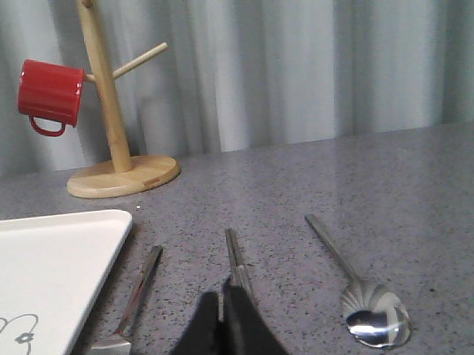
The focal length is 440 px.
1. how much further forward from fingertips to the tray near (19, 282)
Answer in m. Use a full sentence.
Along the tool axis, the tray near (19, 282) sits beyond the tool tip by 0.210 metres.
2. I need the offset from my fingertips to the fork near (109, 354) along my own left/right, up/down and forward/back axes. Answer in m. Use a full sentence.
The gripper-frame move from the fingertips to the fork near (109, 354) is 0.064 metres to the left, 0.095 metres down and 0.102 metres forward.
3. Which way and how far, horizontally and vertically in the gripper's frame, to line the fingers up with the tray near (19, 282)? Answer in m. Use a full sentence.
The alignment correction needed for the tray near (19, 282) in the gripper frame is 0.163 metres to the left and 0.114 metres down.
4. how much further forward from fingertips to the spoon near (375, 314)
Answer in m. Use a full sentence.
Along the tool axis, the spoon near (375, 314) sits beyond the tool tip by 0.120 metres.
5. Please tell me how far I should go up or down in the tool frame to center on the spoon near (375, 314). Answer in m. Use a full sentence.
In the gripper's frame, the vertical correction needed to align with the spoon near (375, 314) is 0.081 metres down.
